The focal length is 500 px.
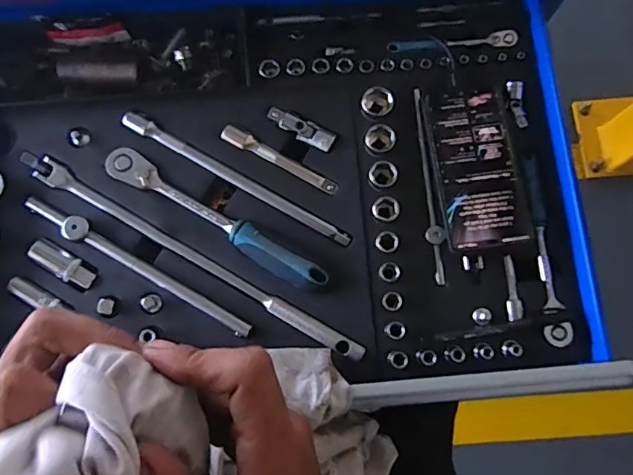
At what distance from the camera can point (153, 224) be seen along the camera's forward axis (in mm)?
478

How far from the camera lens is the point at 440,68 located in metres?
0.509

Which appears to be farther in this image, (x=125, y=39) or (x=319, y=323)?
(x=125, y=39)

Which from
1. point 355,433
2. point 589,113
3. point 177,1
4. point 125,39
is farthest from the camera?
point 589,113

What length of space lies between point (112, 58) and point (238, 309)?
0.296 meters

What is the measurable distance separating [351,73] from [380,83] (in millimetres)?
32

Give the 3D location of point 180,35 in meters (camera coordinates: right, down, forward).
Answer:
(-0.143, -0.213, 0.532)

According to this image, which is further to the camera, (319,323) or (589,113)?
(589,113)

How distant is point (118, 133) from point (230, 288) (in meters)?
0.191

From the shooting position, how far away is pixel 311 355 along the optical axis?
436 millimetres

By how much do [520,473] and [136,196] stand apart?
2.067 metres

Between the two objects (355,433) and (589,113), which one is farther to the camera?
(589,113)

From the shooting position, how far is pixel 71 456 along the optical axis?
182mm

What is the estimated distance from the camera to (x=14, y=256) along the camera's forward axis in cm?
46.7

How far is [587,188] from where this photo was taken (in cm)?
165.8

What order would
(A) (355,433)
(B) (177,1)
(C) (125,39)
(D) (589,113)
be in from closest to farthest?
(A) (355,433), (B) (177,1), (C) (125,39), (D) (589,113)

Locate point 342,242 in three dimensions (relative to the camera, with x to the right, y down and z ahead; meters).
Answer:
(0.025, 0.005, 0.471)

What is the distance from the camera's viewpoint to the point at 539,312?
45.5 cm

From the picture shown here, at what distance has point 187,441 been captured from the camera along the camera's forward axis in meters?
0.217

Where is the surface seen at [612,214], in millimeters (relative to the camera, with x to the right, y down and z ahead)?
(963, -76, 1642)

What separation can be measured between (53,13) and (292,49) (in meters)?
0.239

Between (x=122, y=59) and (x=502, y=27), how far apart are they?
0.395m

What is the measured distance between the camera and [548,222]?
0.475 meters
